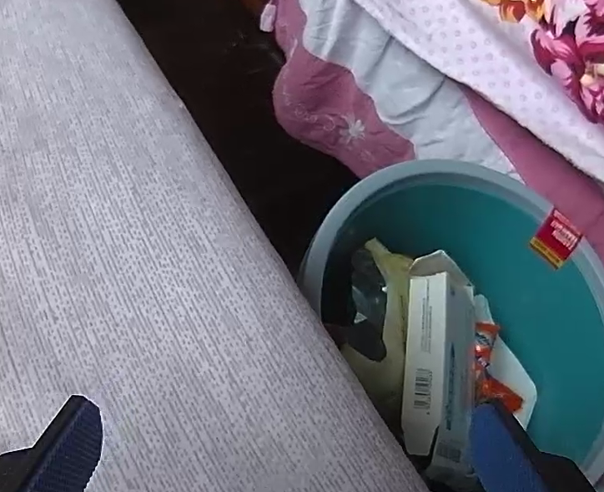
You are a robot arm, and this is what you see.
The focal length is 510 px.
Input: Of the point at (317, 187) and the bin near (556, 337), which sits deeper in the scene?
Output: point at (317, 187)
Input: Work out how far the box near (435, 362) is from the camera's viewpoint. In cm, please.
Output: 30.6
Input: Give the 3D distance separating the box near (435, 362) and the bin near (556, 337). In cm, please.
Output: 13.1
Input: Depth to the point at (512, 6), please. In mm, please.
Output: 338
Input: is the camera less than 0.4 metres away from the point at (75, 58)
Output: yes
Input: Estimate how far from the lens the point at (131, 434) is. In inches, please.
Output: 6.4
